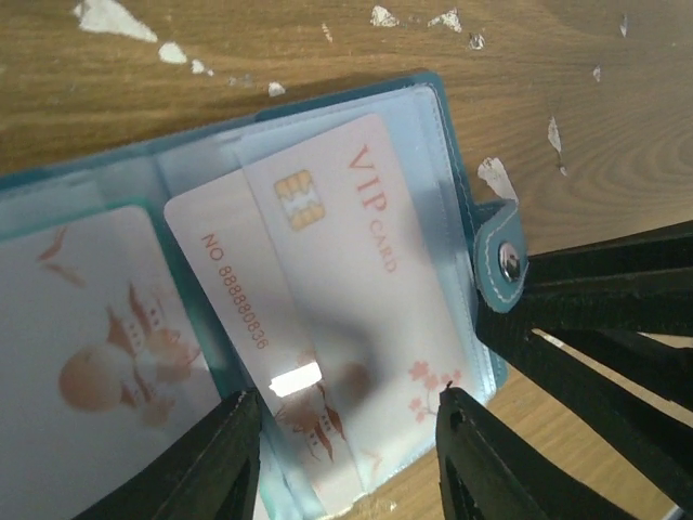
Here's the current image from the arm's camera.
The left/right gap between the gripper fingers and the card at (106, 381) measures 46 mm to the left.
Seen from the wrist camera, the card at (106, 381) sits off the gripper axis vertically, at 17 mm up.
